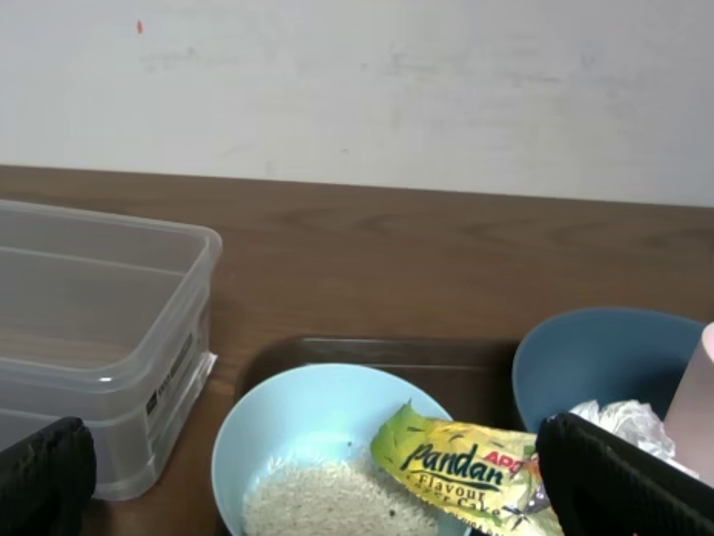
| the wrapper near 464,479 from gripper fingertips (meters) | 0.139 |
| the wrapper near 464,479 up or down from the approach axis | down |
